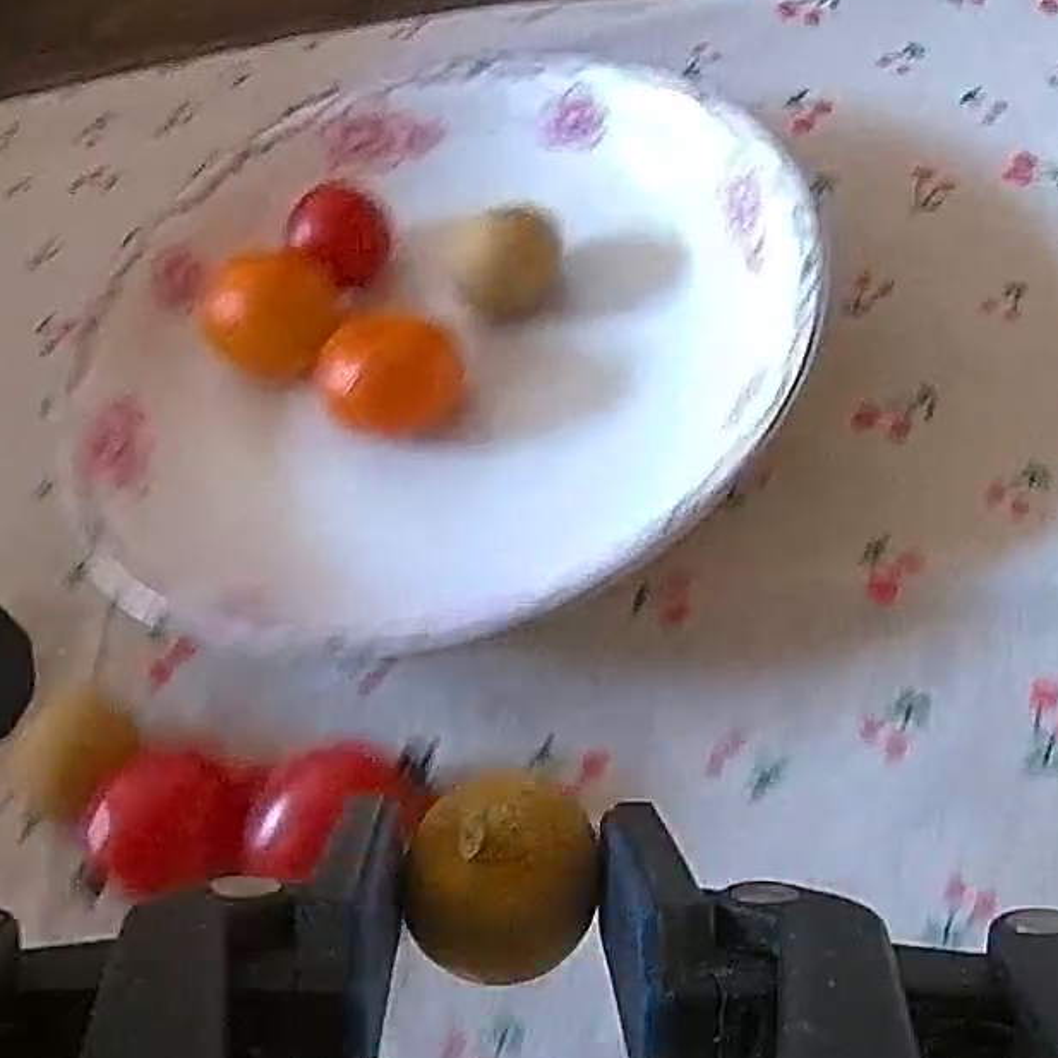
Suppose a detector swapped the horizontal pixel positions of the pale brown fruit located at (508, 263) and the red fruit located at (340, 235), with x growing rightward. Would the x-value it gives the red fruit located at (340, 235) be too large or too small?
too large
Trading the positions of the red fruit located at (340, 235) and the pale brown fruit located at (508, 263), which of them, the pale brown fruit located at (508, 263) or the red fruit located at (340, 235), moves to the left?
the pale brown fruit
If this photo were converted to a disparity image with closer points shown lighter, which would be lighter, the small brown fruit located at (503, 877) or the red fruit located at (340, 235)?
the small brown fruit
